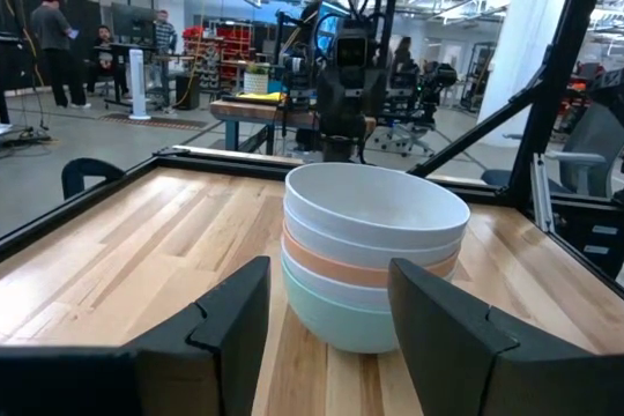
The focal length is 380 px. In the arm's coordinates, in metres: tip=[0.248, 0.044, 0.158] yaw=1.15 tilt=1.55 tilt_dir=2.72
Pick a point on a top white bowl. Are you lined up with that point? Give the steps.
Top white bowl: at (377, 207)
Spot straight below the gripper: below the image
Offset right in the image ≈ 0.067 m
Offset up in the image ≈ 0.246 m
Image right, in the arm's axes = (cos(yaw), sin(yaw)) = (cos(1.15), sin(1.15)) = (0.408, 0.913)
Image up, in the arm's axes = (-sin(yaw), cos(yaw)) = (-0.913, 0.408)
Move = offset right × image right + offset up × image up = 0.067 × (0.408, 0.913) + 0.246 × (-0.913, 0.408) = (-0.197, 0.162) m
New position = tip + move = (0.248, 0.044) + (-0.197, 0.162) = (0.051, 0.206) m
Distance to move = √((-0.197)² + 0.162²) = 0.255 m
Lined up (within 0.02 m)? 0.255 ≥ 0.02, so no
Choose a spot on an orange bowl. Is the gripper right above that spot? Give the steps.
Orange bowl: at (354, 275)
Spot straight below the gripper: below the image
Offset right in the image ≈ 0.032 m
Offset up in the image ≈ 0.132 m
Image right, in the arm's axes = (cos(yaw), sin(yaw)) = (cos(1.15), sin(1.15)) = (0.408, 0.913)
Image up, in the arm's axes = (-sin(yaw), cos(yaw)) = (-0.913, 0.408)
Move = offset right × image right + offset up × image up = 0.032 × (0.408, 0.913) + 0.132 × (-0.913, 0.408) = (-0.107, 0.083) m
New position = tip + move = (0.248, 0.044) + (-0.107, 0.083) = (0.141, 0.127) m
Distance to move = √((-0.107)² + 0.083²) = 0.135 m
Lined up (within 0.02 m)? 0.135 ≥ 0.02, so no
